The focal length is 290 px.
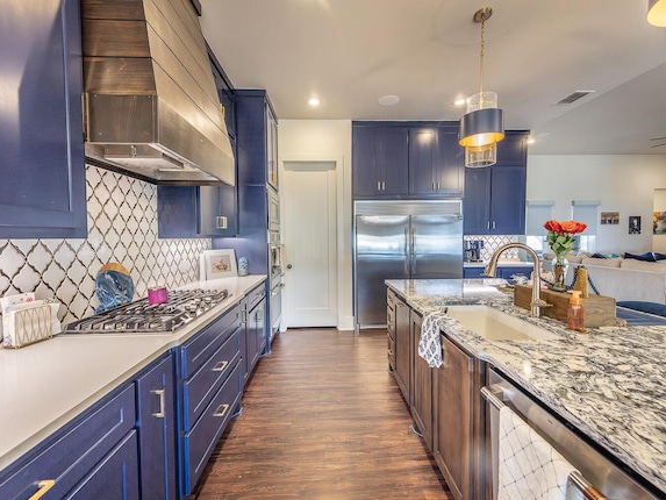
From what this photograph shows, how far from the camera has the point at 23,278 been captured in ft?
3.91

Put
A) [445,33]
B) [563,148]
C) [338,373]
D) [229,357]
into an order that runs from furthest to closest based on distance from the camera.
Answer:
[563,148] > [338,373] > [445,33] > [229,357]

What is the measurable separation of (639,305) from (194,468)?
2.99 meters

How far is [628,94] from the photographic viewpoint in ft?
12.0

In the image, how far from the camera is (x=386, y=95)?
11.0 ft

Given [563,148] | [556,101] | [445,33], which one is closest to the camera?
[445,33]

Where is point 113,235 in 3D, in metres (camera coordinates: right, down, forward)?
(-1.38, -0.09, 1.75)

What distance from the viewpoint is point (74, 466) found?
0.73 m

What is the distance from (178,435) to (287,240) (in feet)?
10.1

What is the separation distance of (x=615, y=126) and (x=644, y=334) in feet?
18.2

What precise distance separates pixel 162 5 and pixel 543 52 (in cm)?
302

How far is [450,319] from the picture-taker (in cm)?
148

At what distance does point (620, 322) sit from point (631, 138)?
21.9 feet

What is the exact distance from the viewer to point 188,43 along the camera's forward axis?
5.86 ft

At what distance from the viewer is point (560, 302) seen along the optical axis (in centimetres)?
142

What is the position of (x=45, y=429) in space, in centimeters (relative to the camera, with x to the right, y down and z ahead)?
(-67, 42, 64)

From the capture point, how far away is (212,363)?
62.7 inches

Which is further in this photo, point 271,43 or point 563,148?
point 563,148

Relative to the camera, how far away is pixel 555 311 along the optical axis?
1459 mm

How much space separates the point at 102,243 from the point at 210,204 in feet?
3.15

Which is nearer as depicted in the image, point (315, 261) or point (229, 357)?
point (229, 357)

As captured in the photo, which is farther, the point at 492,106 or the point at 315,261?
the point at 315,261

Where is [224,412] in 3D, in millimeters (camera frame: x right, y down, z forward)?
(-682, 1019, 1778)
